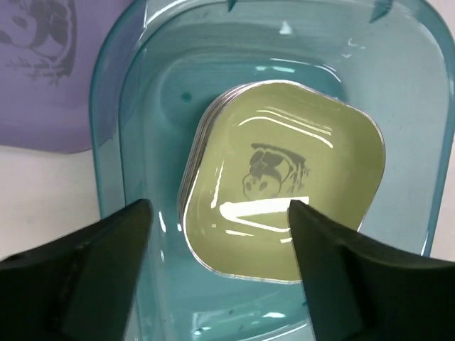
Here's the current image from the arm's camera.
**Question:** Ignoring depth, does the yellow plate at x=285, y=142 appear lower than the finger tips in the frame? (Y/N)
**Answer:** N.

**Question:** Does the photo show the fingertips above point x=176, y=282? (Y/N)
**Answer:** Y.

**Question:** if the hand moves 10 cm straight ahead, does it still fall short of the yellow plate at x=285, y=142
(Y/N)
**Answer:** N.

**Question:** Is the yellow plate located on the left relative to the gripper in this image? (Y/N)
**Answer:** N.

